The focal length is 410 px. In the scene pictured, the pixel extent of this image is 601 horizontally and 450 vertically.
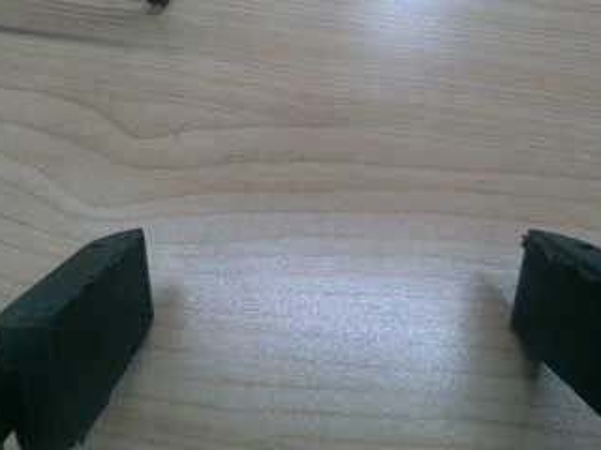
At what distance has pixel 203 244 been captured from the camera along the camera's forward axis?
10.8 centimetres

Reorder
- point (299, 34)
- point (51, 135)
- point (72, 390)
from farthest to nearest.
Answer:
1. point (299, 34)
2. point (51, 135)
3. point (72, 390)

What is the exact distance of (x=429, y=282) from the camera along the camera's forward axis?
104 millimetres

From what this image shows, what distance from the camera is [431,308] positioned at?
0.101 metres

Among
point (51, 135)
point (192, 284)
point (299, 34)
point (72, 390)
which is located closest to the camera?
point (72, 390)

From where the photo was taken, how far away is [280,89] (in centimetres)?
13.4

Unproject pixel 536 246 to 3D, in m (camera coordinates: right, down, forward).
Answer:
(0.046, 0.004, 0.080)

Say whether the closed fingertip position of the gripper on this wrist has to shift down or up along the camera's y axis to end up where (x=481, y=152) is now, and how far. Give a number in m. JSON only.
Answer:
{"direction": "up", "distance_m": 0.030}

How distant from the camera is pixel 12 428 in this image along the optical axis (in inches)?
2.18

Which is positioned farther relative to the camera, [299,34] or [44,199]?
[299,34]

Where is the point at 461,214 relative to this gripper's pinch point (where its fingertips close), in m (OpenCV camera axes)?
(0.037, -0.011, 0.001)

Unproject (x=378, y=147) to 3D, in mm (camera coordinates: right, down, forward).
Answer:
(24, -24, 124)

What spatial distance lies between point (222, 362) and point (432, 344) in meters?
0.050

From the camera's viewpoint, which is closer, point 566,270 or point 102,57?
point 566,270

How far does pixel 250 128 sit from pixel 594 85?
0.379 ft

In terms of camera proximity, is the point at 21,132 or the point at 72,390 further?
the point at 21,132

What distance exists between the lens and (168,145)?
123 millimetres

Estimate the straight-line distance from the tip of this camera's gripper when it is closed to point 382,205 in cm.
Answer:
2.1

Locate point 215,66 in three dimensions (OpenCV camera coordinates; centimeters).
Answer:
(-2.9, -5.4, 13.9)

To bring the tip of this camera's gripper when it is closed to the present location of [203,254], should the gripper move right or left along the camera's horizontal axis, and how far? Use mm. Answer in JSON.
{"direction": "left", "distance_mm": 33}

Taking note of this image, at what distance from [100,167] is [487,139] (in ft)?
0.384

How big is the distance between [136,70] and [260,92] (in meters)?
0.044

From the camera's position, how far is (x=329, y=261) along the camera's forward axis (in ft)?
0.350

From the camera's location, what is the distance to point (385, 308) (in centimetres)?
10.1

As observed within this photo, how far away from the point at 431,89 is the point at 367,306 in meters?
0.078

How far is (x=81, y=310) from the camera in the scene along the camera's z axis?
0.207ft

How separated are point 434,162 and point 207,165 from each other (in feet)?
0.221
